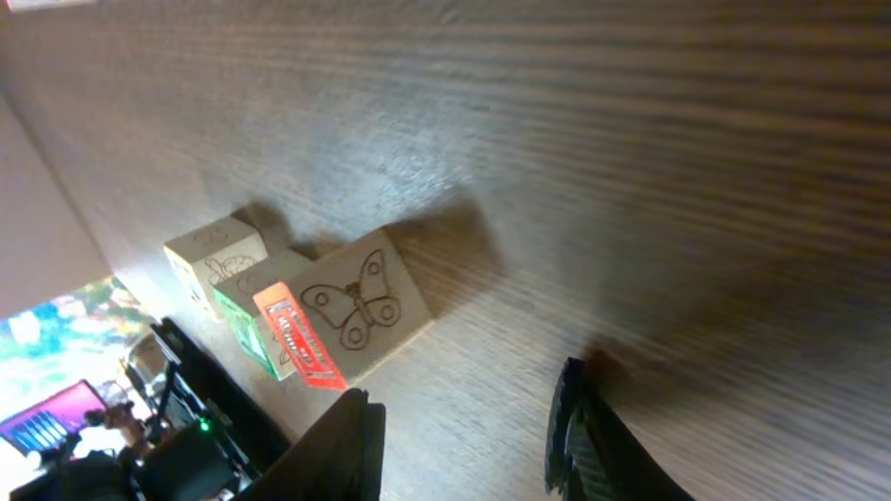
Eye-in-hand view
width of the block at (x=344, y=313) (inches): 1.5
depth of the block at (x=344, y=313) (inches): 4.4
